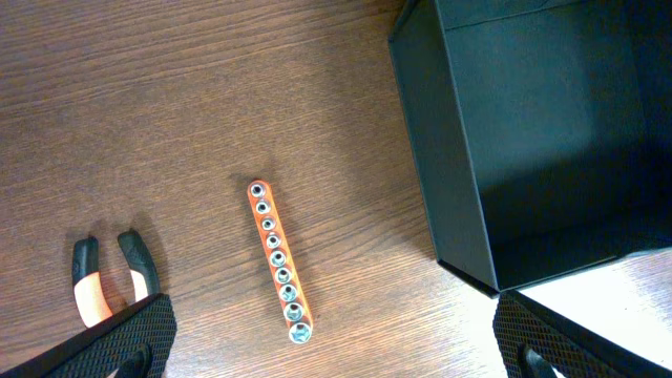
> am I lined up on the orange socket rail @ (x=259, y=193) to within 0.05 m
No.
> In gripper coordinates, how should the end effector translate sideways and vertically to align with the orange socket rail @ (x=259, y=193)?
Left by 0.054 m, down by 0.036 m.
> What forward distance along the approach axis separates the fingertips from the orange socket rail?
0.143 m.
